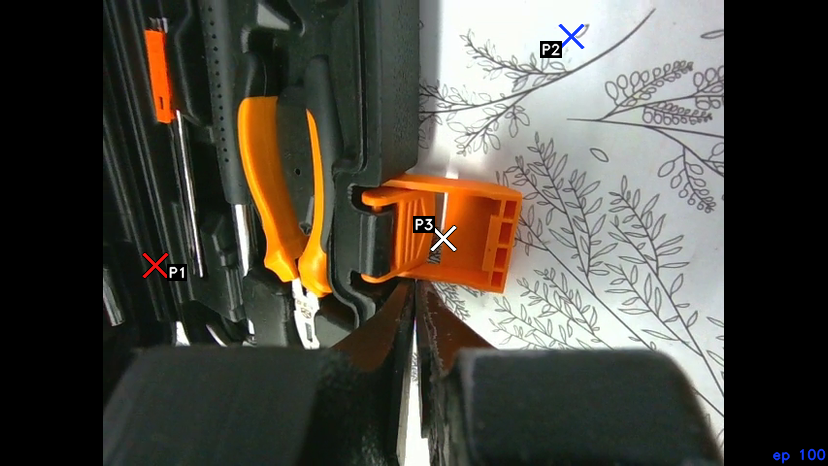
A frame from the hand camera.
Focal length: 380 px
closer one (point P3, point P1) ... point P3
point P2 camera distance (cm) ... 10.3
